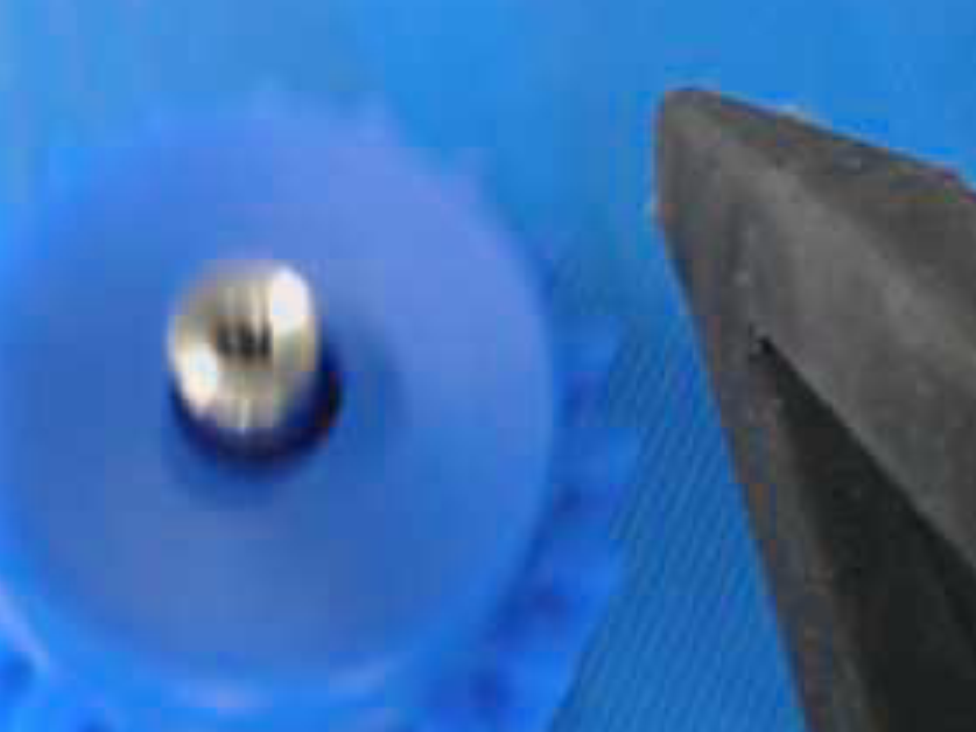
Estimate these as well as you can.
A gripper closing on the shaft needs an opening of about 12 mm.
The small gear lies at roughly 176 mm from the camera.
